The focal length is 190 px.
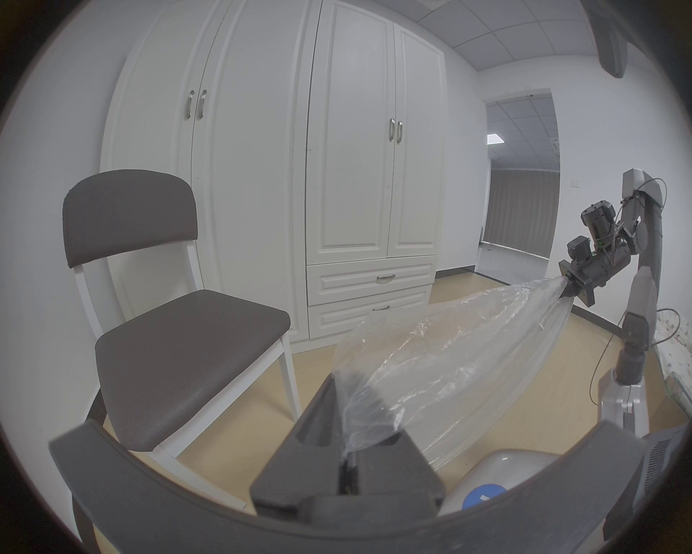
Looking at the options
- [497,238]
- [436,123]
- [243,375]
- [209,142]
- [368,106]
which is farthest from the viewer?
[497,238]

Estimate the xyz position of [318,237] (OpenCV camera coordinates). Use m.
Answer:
(-0.108, -0.159, 0.723)

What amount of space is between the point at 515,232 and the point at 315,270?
6.61 m

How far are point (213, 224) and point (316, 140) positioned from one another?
1.558 feet

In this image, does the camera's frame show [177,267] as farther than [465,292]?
No

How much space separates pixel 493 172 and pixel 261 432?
8.22 metres

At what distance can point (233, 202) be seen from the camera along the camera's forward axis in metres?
0.55

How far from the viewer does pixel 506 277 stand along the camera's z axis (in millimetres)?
2142

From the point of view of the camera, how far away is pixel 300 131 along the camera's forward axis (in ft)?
1.81

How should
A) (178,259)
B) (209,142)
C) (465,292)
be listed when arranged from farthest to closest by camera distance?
(465,292)
(178,259)
(209,142)

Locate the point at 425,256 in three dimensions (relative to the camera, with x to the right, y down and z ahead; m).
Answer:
(0.450, -0.126, 1.013)

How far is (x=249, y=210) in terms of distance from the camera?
0.58 meters

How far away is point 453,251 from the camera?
2.01m

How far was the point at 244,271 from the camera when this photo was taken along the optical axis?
2.101 ft

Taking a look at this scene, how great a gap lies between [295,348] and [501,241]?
6757 millimetres

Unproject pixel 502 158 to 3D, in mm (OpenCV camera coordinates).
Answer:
(4730, -3626, 3977)

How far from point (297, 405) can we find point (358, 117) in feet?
3.50

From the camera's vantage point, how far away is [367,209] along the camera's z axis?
0.77m

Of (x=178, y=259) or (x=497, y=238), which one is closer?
(x=178, y=259)

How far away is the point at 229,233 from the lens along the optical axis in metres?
0.57

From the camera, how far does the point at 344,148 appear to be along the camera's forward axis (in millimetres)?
640

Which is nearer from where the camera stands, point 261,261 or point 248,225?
point 248,225

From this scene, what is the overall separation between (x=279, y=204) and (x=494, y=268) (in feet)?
11.10
